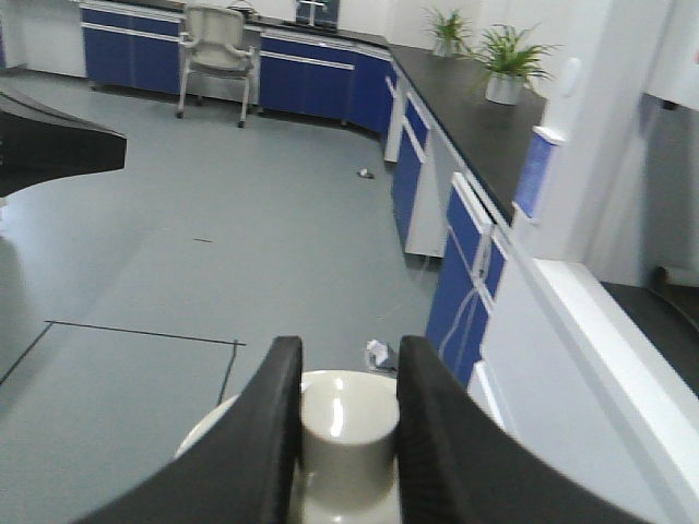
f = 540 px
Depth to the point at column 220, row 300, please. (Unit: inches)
Maybe 82.2 in.
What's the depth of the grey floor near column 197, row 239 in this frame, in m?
The depth is 2.522 m.
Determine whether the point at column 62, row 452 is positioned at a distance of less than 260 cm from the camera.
Yes.
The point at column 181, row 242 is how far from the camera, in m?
I'd say 2.459 m.
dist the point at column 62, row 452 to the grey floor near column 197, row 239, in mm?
About 1262 mm, straight-line.
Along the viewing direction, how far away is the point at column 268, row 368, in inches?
I'd estimate 4.2 in.
